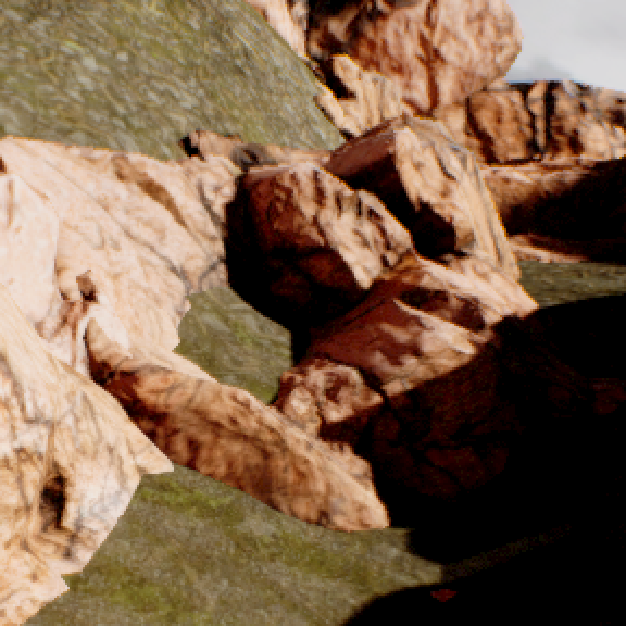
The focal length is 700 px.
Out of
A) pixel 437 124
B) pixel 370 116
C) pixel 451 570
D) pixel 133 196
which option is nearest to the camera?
pixel 451 570

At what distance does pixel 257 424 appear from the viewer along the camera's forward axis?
1624cm

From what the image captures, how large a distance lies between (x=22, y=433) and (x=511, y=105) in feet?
236

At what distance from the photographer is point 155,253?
75.4ft

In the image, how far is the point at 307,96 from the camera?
163 ft

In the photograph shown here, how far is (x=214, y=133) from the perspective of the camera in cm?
3423

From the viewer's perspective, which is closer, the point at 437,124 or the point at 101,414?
the point at 101,414

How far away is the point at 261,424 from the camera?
16.3 metres

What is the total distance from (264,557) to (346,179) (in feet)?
57.6

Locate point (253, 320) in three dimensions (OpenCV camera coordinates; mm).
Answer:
(-2162, 367, 24102)

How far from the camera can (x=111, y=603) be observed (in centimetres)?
1121

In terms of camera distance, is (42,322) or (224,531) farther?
(42,322)

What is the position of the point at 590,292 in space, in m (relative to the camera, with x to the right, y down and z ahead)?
(11.39, -0.45, 32.90)

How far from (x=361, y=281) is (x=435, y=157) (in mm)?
8071

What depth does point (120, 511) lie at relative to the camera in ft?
43.7

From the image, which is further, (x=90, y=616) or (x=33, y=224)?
(x=33, y=224)

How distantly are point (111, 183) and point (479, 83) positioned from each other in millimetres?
59457

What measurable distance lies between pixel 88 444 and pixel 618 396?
1549cm

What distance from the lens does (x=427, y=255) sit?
29157 mm

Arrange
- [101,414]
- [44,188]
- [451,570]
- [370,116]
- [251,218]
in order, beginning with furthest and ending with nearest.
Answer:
[370,116] → [251,218] → [44,188] → [451,570] → [101,414]

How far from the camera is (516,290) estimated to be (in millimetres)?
28938

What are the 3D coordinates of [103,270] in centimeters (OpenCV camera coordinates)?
(-599, -115, 1959)

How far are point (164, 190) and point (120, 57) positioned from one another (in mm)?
12117
